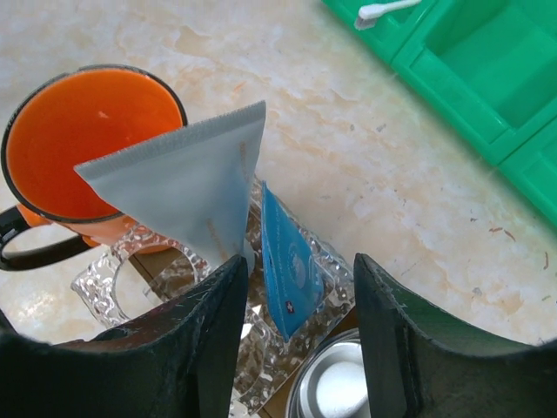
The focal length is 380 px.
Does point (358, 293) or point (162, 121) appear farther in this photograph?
point (162, 121)

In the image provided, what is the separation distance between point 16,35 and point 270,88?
9.15 inches

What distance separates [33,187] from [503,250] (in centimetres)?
31.7

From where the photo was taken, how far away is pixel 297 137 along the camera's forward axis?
319 mm

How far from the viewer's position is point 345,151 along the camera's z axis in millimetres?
314

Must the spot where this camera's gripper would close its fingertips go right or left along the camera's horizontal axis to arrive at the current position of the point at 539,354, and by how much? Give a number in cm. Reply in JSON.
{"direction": "right", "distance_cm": 1.7}

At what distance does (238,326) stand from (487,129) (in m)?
0.250

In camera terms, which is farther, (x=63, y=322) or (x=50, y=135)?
(x=63, y=322)

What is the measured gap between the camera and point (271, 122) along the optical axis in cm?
32.4

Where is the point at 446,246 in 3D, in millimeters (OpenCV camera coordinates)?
(133, 29, 287)

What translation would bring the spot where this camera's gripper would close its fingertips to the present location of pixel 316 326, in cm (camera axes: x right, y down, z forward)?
(0.8, 3.1, 1.8)

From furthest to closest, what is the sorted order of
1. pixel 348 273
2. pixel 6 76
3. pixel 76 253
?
pixel 6 76 → pixel 76 253 → pixel 348 273

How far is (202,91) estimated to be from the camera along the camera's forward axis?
0.334 metres

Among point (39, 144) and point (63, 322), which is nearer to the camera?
point (39, 144)

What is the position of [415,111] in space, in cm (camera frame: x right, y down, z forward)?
(12.2, -8.6, 32.5)

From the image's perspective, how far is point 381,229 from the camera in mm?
292

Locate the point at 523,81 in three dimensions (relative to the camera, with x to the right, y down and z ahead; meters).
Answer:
(0.228, -0.119, 0.330)

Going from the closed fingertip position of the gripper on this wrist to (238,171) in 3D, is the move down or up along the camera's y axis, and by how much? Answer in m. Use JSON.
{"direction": "up", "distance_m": 0.033}

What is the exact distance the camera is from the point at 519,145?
26.2cm

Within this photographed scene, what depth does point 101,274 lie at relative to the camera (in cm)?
17.9

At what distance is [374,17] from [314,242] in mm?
211

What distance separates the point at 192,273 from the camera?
0.252 metres

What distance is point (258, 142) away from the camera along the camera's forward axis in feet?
0.374

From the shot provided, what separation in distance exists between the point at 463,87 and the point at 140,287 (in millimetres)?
286

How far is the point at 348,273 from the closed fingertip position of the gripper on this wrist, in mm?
37

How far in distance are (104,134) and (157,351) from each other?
210 millimetres

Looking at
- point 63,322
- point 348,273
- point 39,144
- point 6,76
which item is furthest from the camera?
point 6,76
